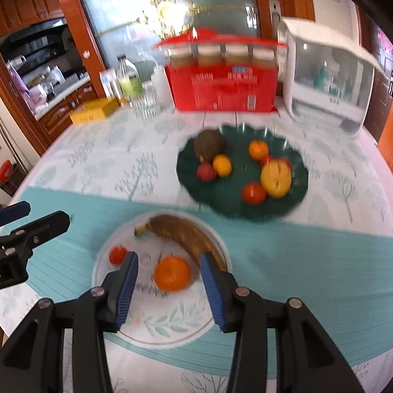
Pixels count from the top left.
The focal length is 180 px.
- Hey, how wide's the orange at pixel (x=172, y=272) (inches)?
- Looks like 1.8 inches.
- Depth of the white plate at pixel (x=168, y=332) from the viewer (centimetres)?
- Looks like 19.5 centimetres.
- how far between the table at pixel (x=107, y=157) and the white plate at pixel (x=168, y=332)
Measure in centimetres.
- Estimated: 39.2 centimetres.
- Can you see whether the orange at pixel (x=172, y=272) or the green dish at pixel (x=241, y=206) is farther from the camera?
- The green dish lies farther out.
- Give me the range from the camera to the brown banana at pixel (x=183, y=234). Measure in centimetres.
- That's 23.5 centimetres.
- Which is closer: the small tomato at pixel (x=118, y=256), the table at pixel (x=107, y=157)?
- The nearer one is the small tomato.
